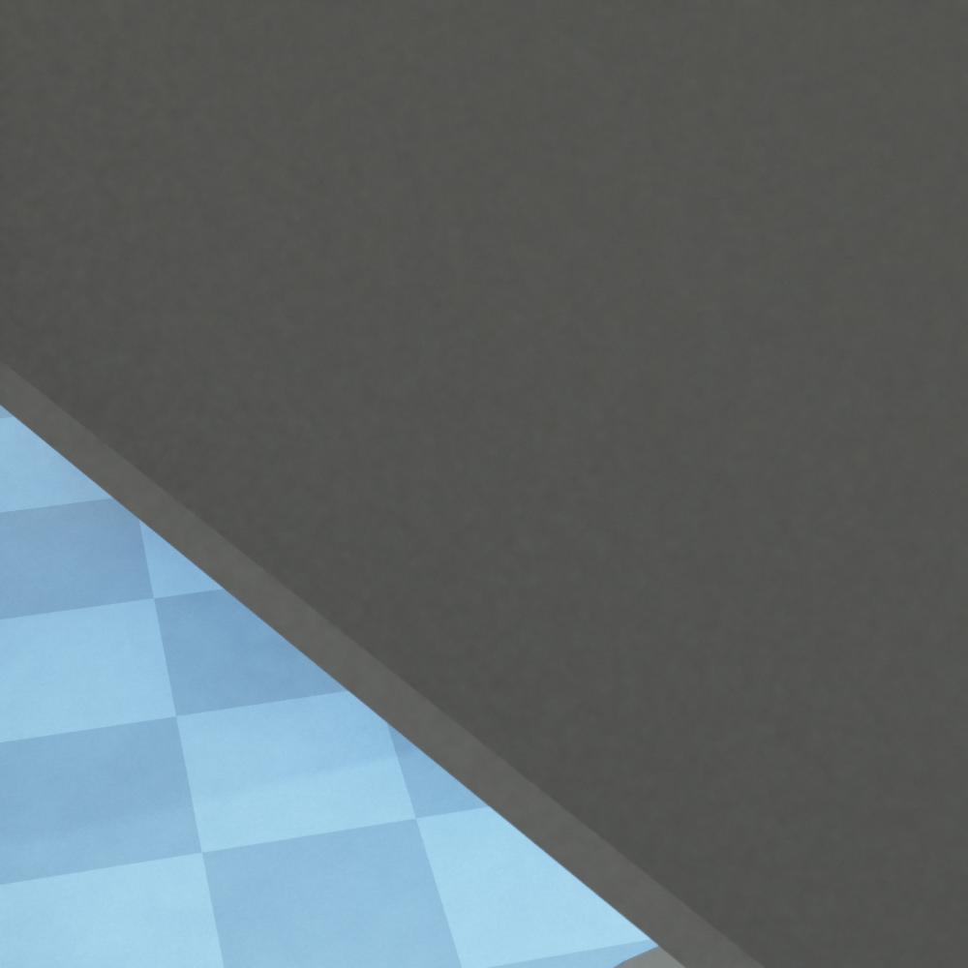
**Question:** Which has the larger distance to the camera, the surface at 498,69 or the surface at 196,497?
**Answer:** the surface at 196,497

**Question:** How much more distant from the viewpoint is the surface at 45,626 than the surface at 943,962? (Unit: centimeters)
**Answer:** about 28 centimetres

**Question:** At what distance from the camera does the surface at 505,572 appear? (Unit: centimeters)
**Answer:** about 29 centimetres

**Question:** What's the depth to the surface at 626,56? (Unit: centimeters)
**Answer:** about 23 centimetres

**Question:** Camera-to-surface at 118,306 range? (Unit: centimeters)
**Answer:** about 35 centimetres

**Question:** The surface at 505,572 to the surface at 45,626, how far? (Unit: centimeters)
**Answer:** about 26 centimetres

